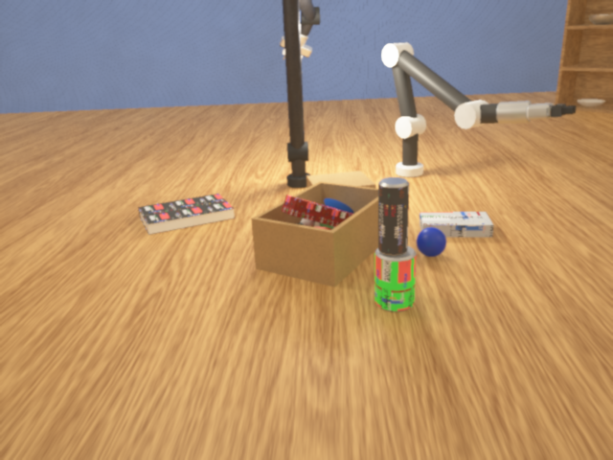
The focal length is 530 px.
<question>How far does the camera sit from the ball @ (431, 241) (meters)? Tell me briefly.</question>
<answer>1.16 m or so.</answer>
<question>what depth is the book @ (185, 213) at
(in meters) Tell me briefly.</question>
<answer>It's 1.47 m away.</answer>
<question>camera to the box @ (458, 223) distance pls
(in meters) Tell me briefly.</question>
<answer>Approximately 1.29 m.</answer>
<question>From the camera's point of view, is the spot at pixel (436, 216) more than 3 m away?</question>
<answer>no</answer>
